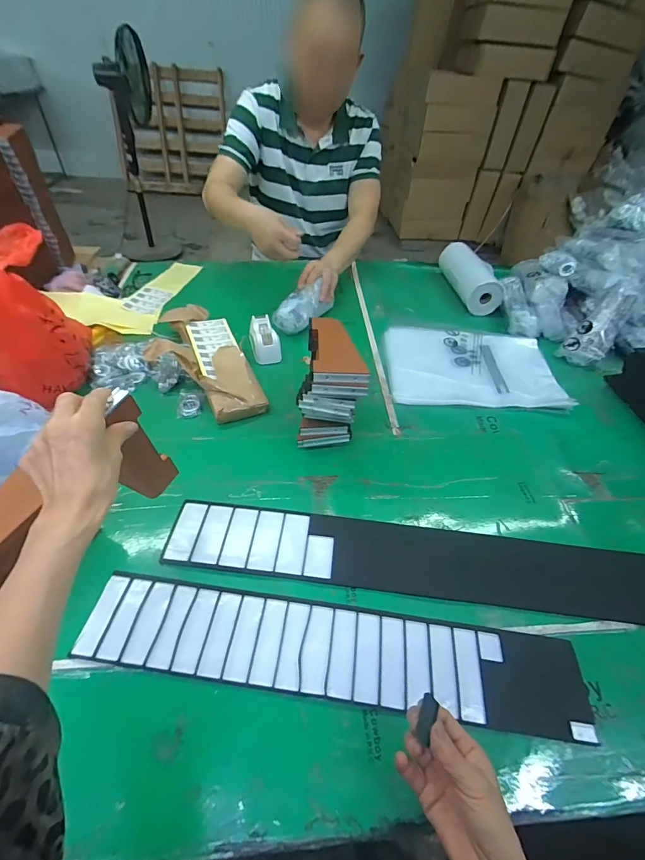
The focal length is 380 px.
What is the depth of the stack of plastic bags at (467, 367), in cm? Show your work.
Endpoints: (391, 395), (575, 401)
True size ≈ 40.0 cm
Size in the image = √((575 − 391)² + (401 − 395)²) = 184 px
Depth = focal length × true size / size in the image = 380 × 40.0 / 184 = 82.6 cm
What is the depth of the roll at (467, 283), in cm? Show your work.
Endpoints: (448, 244), (495, 311)
True size ≈ 22.6 cm
Size in the image = √((495 − 448)² + (311 − 244)²) = 82 px
Depth = focal length × true size / size in the image = 380 × 22.6 / 82 = 104.7 cm
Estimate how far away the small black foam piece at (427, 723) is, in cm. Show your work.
Endpoints: (432, 694), (420, 745)
True size ≈ 4.4 cm
Size in the image = √((432 − 420)² + (745 − 694)²) = 52 px
Depth = focal length × true size / size in the image = 380 × 4.4 / 52 = 32.2 cm
